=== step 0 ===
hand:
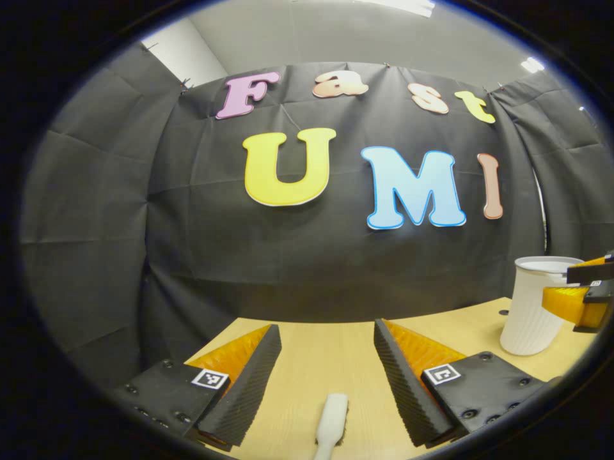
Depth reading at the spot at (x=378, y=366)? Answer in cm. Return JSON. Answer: {"result_cm": 37.1}
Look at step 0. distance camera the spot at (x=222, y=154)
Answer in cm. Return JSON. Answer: {"result_cm": 67.4}
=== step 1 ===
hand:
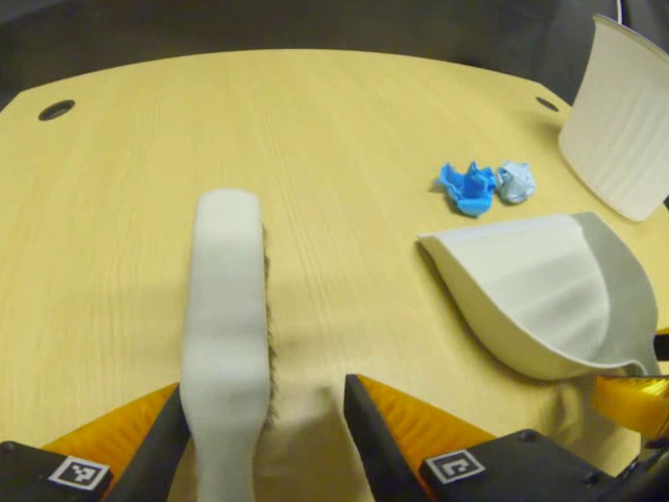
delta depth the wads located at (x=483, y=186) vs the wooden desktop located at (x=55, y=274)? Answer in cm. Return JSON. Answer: {"result_cm": 8.4}
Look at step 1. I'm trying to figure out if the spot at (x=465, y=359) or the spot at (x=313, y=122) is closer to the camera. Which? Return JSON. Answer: {"result": "spot at (x=465, y=359)"}
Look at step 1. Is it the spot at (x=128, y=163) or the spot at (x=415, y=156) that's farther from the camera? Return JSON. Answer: {"result": "spot at (x=415, y=156)"}
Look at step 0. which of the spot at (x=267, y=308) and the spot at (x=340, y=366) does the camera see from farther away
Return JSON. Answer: {"result": "spot at (x=267, y=308)"}
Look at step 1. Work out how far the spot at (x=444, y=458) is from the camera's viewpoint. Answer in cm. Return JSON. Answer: {"result_cm": 7.4}
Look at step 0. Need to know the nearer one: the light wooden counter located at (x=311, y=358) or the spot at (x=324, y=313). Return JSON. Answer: {"result": "light wooden counter located at (x=311, y=358)"}
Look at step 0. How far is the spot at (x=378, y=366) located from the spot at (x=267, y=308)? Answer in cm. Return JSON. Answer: {"result_cm": 42.1}
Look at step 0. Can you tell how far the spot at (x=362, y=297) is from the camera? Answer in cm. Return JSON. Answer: {"result_cm": 62.9}
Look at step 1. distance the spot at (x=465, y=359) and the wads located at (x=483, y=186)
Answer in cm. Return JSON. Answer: {"result_cm": 15.4}
